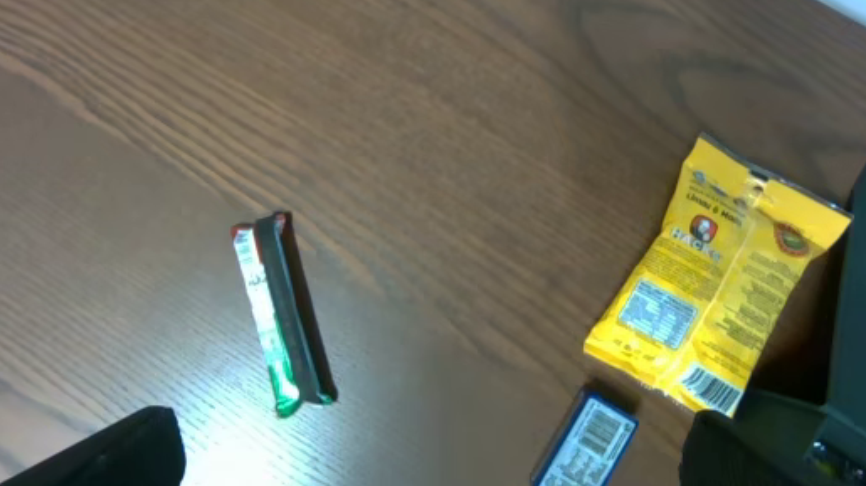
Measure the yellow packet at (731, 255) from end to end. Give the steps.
Actual size ~ 16.4 cm
Edges: (659, 387), (776, 174)
Size in pixels = sqrt((776 - 659)**2 + (387 - 174)**2) = 243 px
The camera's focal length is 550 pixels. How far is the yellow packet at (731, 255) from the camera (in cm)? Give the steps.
Distance from the camera = focal length * actual size / size in pixels = 550 * 16.4 / 243 = 37.1 cm
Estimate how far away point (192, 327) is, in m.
0.39
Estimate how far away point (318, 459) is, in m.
0.38
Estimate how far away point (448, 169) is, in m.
0.40
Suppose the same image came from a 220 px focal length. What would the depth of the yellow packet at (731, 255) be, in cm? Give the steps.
Distance from the camera = focal length * actual size / size in pixels = 220 * 16.4 / 243 = 14.8 cm
